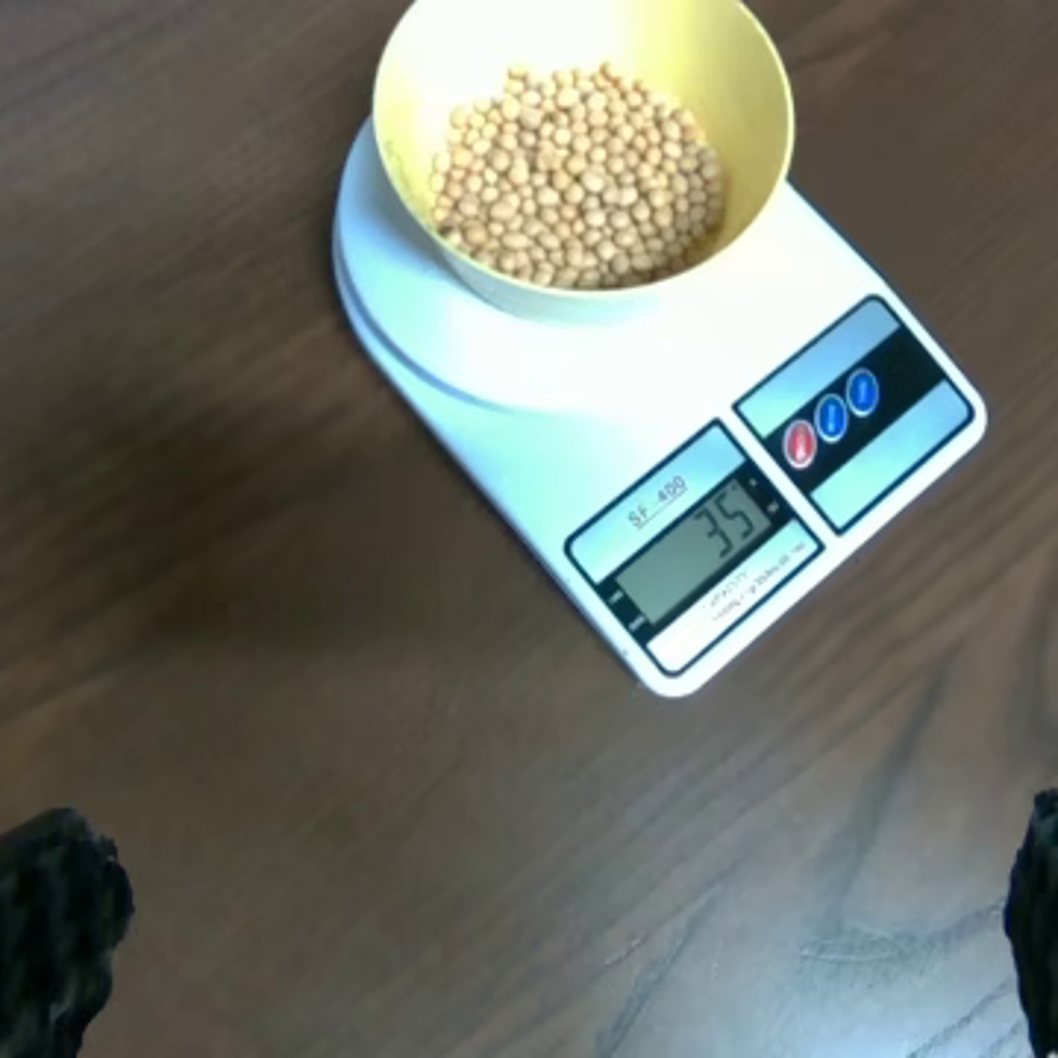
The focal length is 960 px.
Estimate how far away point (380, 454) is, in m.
0.327
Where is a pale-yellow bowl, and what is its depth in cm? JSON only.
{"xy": [692, 45], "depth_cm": 29.7}
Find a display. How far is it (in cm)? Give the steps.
Pixel: (712, 539)
Edges: (636, 601), (753, 503)
Span in pixels = √((753 - 636)² + (601 - 503)²) = 153 px
Physical span ≈ 5.0 cm
Distance from the camera = focal length · physical span / span in pixels = 960 · 5.0 / 153 = 31.4 cm
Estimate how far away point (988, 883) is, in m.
0.299
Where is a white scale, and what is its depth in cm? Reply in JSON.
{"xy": [697, 442], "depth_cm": 30.9}
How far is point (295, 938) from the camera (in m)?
0.287
